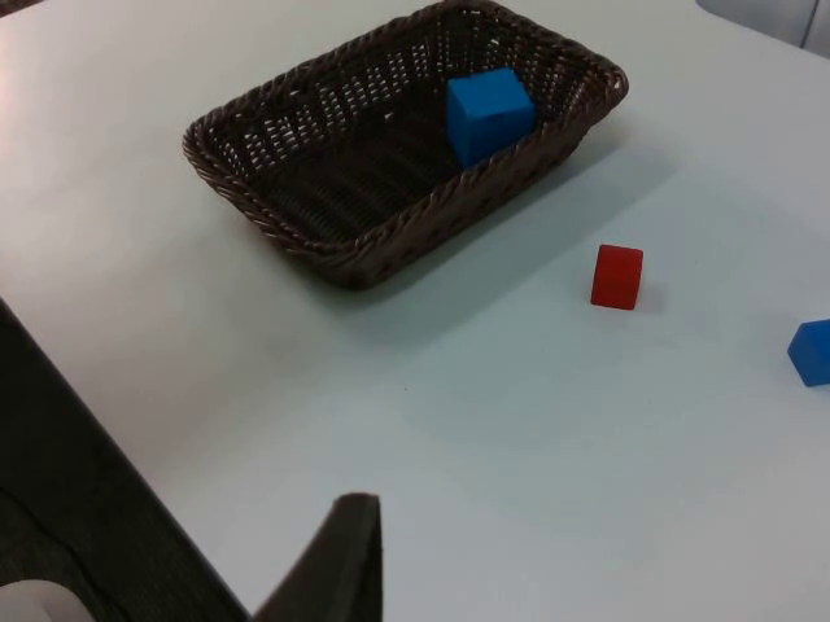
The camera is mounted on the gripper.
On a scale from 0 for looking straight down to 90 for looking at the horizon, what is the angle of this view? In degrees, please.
43
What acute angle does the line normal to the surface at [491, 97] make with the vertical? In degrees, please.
2
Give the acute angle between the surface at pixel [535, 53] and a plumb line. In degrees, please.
18
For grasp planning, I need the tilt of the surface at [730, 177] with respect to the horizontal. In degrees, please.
0
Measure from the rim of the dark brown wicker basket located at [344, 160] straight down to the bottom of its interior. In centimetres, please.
5.8
